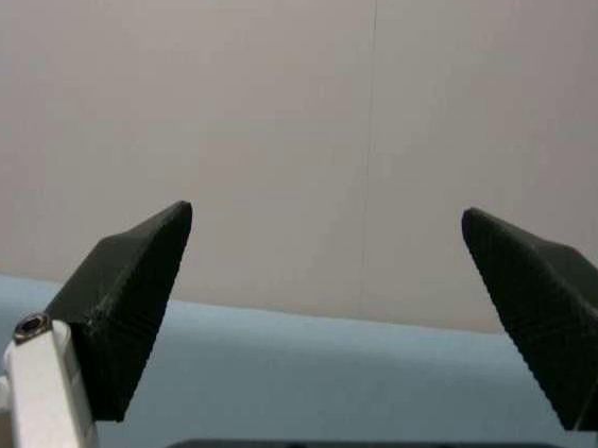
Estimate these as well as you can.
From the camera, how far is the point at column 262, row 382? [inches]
27.7in or so.
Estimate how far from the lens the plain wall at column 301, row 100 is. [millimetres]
About 798mm.
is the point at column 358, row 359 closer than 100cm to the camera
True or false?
true
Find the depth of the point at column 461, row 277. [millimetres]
The point at column 461, row 277 sits about 797mm away.
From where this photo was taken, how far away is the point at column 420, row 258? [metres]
Estimated at 0.805m.
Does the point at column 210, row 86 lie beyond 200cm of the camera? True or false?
false
